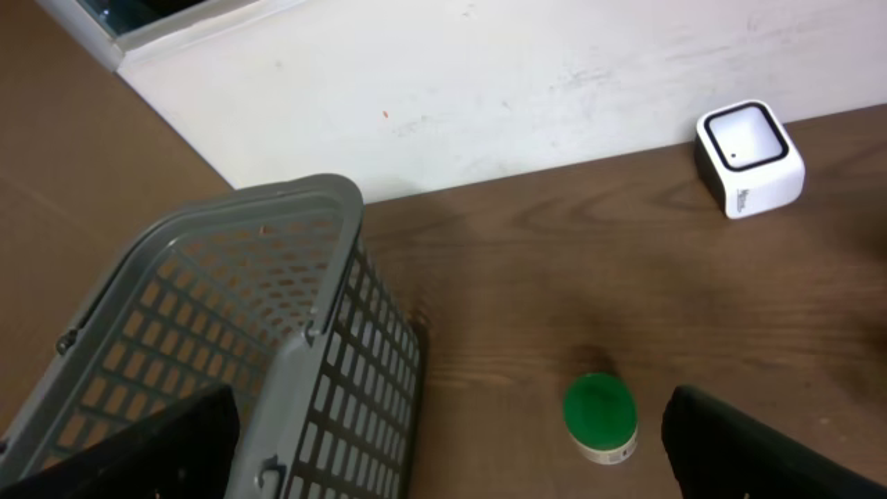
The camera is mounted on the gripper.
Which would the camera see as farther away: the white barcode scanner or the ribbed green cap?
the white barcode scanner

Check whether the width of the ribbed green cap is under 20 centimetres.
yes

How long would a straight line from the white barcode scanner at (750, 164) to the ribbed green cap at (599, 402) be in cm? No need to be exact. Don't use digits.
thirty-five centimetres

